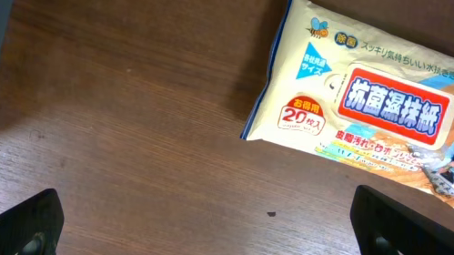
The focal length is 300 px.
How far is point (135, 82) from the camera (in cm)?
27.8
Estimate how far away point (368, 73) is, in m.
0.252
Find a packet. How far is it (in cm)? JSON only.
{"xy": [370, 102], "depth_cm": 25.4}
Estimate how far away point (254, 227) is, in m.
0.295
